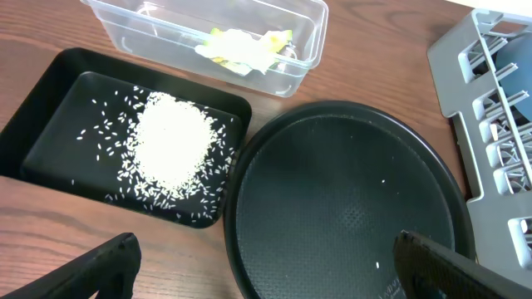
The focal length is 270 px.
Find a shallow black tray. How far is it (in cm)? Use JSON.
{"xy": [58, 144], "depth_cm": 35.4}
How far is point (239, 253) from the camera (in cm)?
34.6
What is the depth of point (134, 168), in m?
0.362
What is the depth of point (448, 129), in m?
0.484
